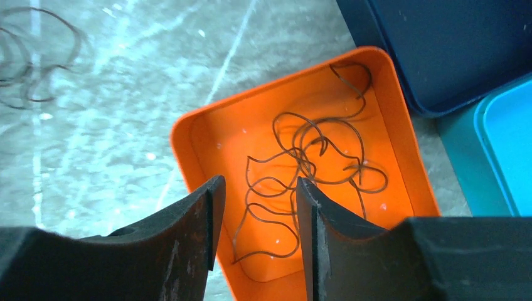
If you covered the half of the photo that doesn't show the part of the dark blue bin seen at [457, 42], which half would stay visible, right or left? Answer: Right.
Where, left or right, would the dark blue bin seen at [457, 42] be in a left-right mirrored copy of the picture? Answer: Left.
